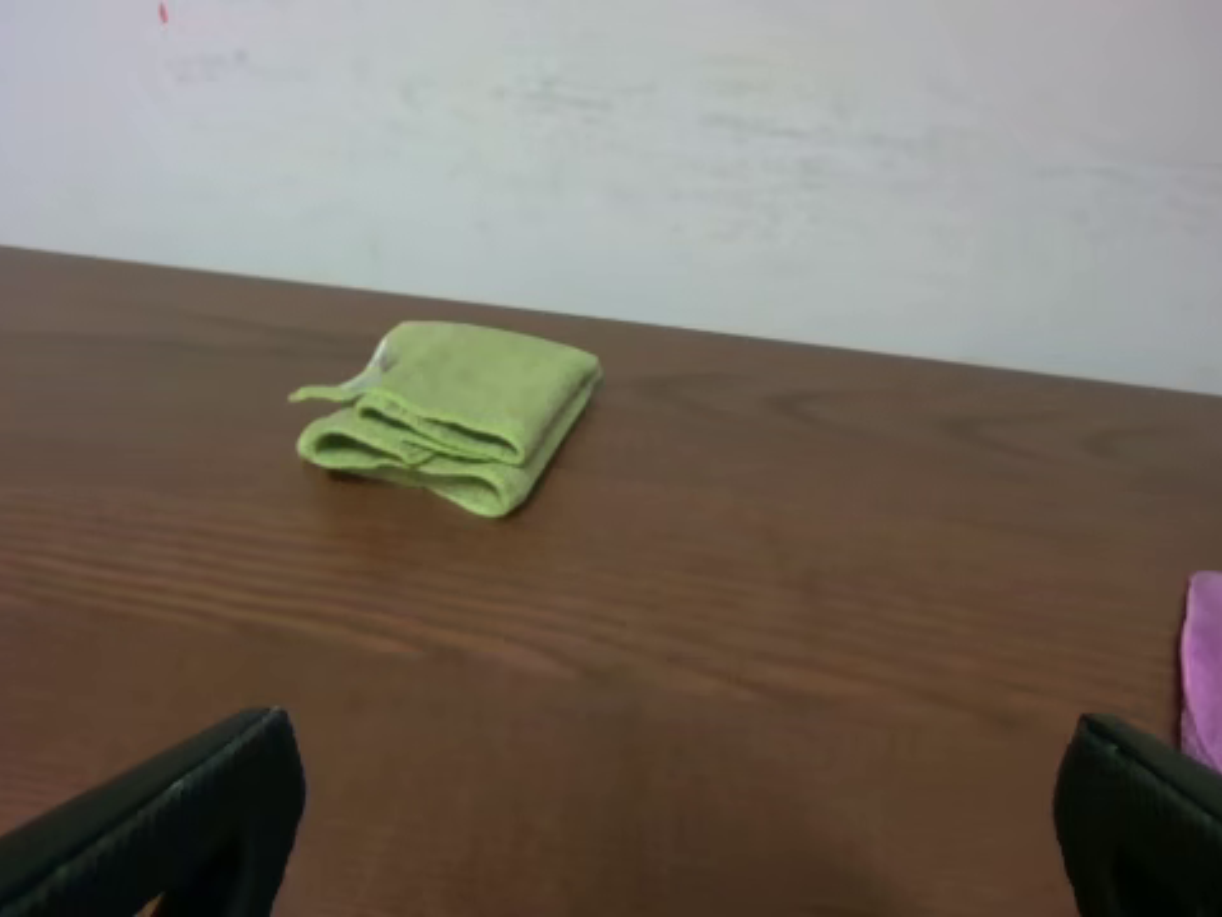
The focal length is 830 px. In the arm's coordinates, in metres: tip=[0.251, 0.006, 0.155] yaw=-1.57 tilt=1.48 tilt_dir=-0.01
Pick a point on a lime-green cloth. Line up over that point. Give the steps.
Lime-green cloth: at (467, 398)
Spot straight below the gripper: below the image
Gap right in the image ≈ -0.094 m
Gap up in the image ≈ 0.310 m
Image right, in the arm's axes = (cos(yaw), sin(yaw)) = (cos(-1.57), sin(-1.57)) = (0.001, -1.000)
Image up, in the arm's axes = (-sin(yaw), cos(yaw)) = (1.000, 0.001)
Move = gap right × image right + gap up × image up = -0.094 × (0.001, -1.000) + 0.310 × (1.000, 0.001) = (0.310, 0.094) m
Target = tip + move = (0.251, 0.006) + (0.310, 0.094) = (0.561, 0.100) m
Distance to move = √(0.310² + 0.094²) = 0.324 m
Already lined up (within 0.02 m)? 0.324 ≥ 0.02, so no
